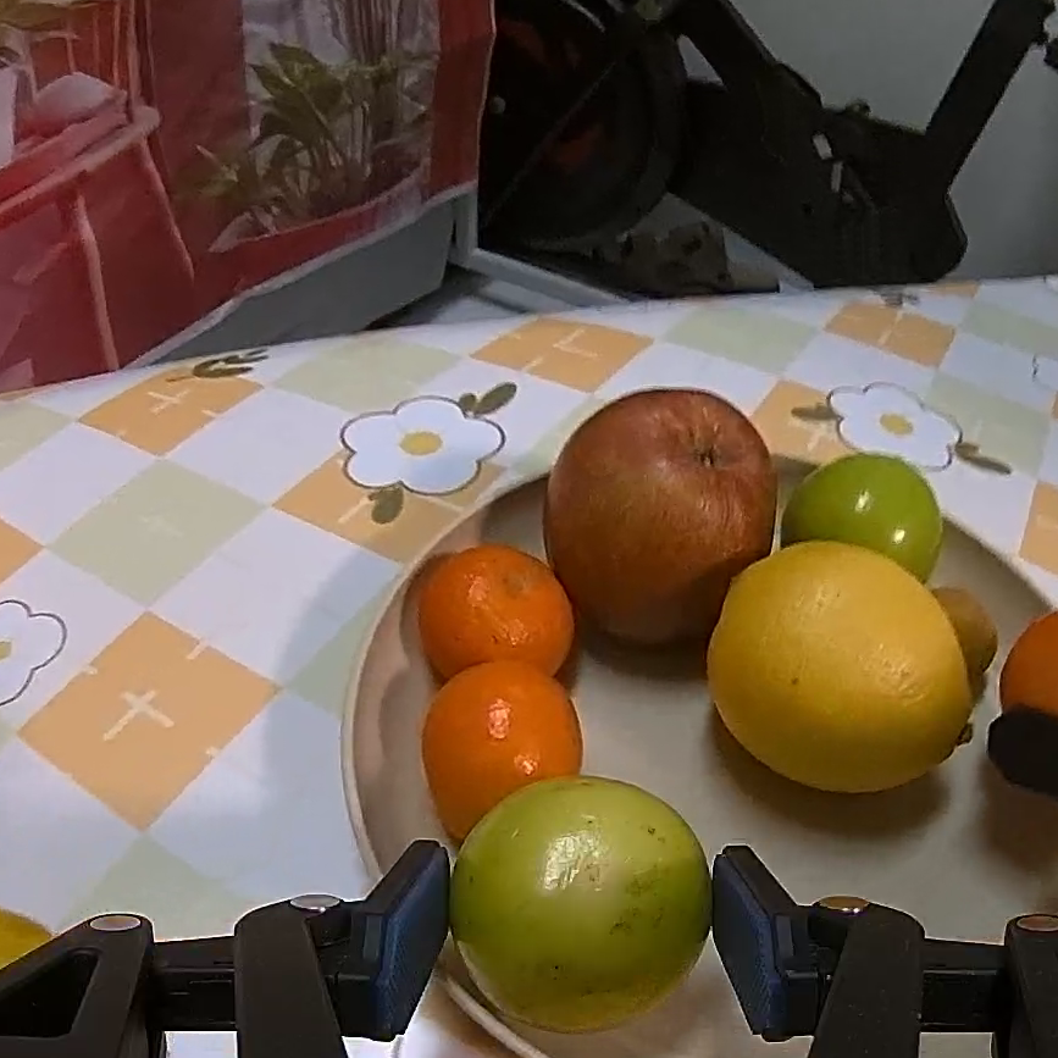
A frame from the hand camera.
[INFO] estimated depth of the exercise bike at pixel (597, 117) (m): 1.074
[INFO] direct distance the red apple at pixel (665, 486)–the lemon at pixel (835, 657) (m): 0.058
[INFO] the red apple at pixel (665, 486) real width (m): 0.057
